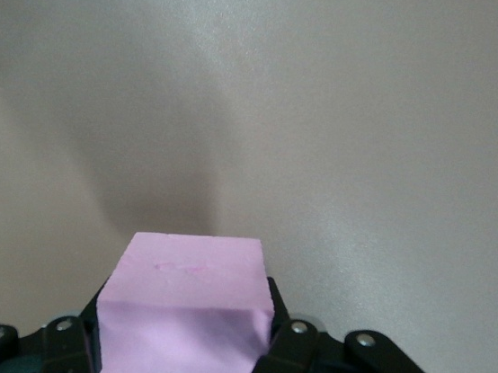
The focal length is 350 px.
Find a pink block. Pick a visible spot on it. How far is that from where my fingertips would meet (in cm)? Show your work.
Where the fingertips would meet: pixel (191, 303), depth ~ 16.4 cm
Pink block: pixel (185, 309), depth ~ 11.5 cm
Ahead = object depth - fingertip depth = 11.5 - 16.4 = -4.9 cm
Right of the fingertips ~ 0.1 cm
Down from the fingertips ~ -1.7 cm
Total distance = sqrt(ahead**2 + right**2 + down**2) = sqrt((-4.9)**2 + 0.1**2 + (-1.7)**2) = 5.2 cm
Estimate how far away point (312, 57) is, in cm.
22.4
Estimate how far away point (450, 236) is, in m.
0.234
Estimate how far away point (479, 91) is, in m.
0.220
